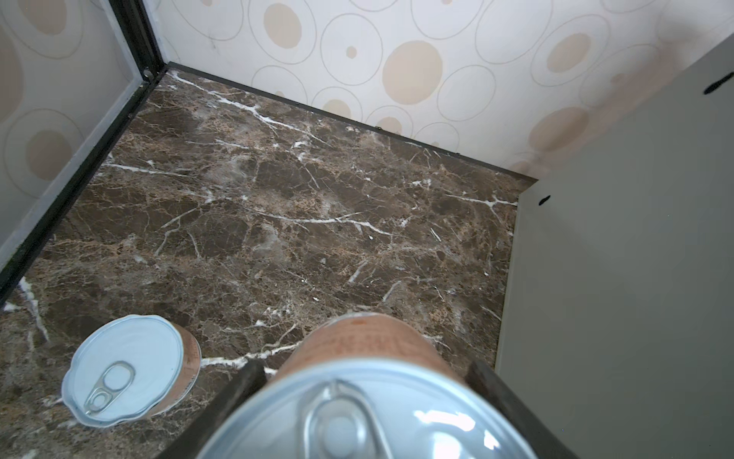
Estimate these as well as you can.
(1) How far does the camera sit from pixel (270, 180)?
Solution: 0.384 m.
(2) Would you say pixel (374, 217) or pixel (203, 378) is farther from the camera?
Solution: Pixel (374, 217).
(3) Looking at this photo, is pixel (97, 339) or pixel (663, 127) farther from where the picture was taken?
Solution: Pixel (663, 127).
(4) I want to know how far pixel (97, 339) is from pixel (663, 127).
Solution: 0.628 m.
